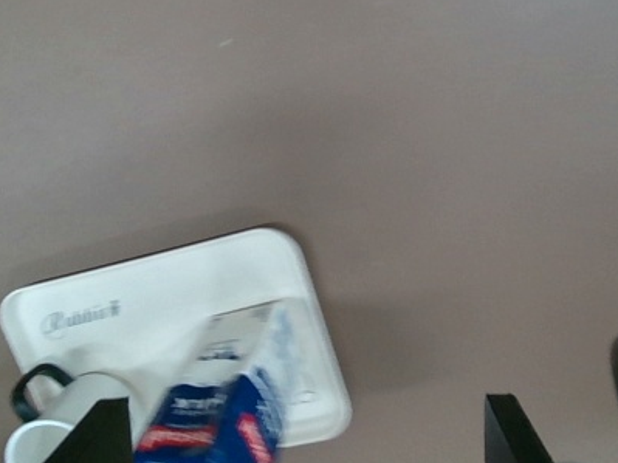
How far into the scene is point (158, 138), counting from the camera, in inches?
It's 21.1in away.
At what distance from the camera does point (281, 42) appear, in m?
Approximately 0.491m.
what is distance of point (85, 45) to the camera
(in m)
It's 0.518m away.
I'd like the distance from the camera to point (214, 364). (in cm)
About 48.6cm.
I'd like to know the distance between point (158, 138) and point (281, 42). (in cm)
My estimate is 14.0cm.
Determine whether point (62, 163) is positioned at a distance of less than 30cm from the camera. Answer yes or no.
no
